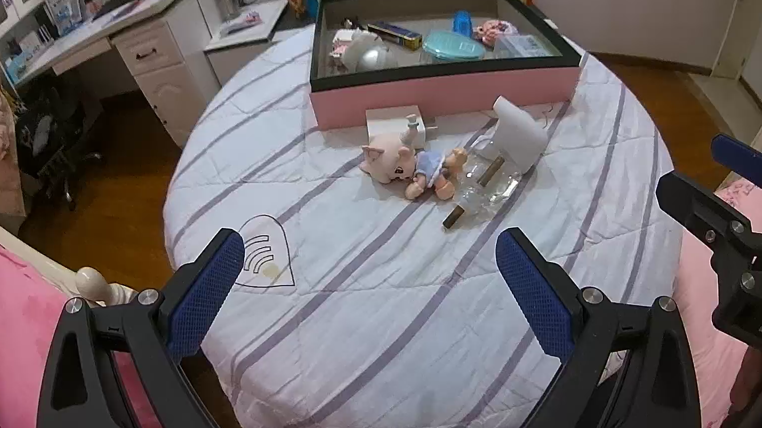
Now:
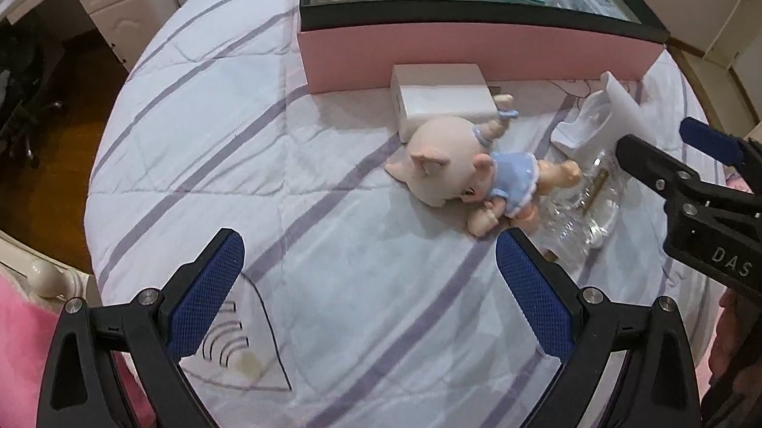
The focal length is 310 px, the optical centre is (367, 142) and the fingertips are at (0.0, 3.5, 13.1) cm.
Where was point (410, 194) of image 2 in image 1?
[372, 178]
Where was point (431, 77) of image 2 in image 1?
[387, 115]
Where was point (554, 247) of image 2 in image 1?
[461, 203]
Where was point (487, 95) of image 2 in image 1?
[420, 121]
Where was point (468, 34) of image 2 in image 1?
[411, 87]
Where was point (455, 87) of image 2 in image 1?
[401, 119]
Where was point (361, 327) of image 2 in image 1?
[338, 246]
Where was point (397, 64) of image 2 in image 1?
[367, 109]
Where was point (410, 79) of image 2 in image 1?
[374, 117]
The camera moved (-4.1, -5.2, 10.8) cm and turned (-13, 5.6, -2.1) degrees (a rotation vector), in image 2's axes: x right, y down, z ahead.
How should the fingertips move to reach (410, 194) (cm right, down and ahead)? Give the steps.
Same point in image 1: (372, 178)
Lens distortion: small
Without the rotation = (372, 178) rotated by (13, -5.6, 2.1) degrees = (341, 107)
Disparity in y = 107 − 194 = -87 px
Pixels from centre = 107 − 142 = -35 px
Depth = (focal length × move down − pixels from centre × move ahead) ÷ disparity = (310 × (-5.2) − (-35) × 10.8) ÷ (-87) = (-1612 − (-378)) ÷ (-87) = -1234 ÷ (-87) = 14.2 cm
Right of the camera = (x − centre x) × depth ÷ focal length = (410 − 367) × 14.2 ÷ 310 = 2.0 cm
Down from the camera = (y − centre y) × depth ÷ focal length = (194 − 142) × 14.2 ÷ 310 = 2.4 cm
Offset = (right, down, depth) − fingertips = (2.0, 2.4, 14.2) − (0.0, 3.5, 13.1) = (2.0, -1.1, 1.1) cm
Between the fingers? maybe
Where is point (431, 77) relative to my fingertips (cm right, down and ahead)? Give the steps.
Same point in image 1: (387, 115)
Lens distortion: small
Without the rotation = (387, 115) rotated by (13, -5.6, 2.1) degrees = (359, 42)
Disparity in x = 359 − 431 = -72 px
Pixels from centre = 359 − 367 = -8 px
Depth = (focal length × move right − pixels from centre × move ahead) ÷ disparity = (310 × (-4.1) − (-8) × 10.8) ÷ (-72) = (-1271 − (-86.4)) ÷ (-72) = -1184.6 ÷ (-72) = 16.5 cm
Right of the camera = (x − centre x) × depth ÷ focal length = (431 − 367) × 16.5 ÷ 310 = 3.4 cm
Down from the camera = (y − centre y) × depth ÷ focal length = (77 − 142) × 16.5 ÷ 310 = -3.5 cm
Offset = (right, down, depth) − fingertips = (3.4, -3.5, 16.5) − (0.0, 3.5, 13.1) = (3.4, -7.0, 3.4) cm
Between the fingers? no
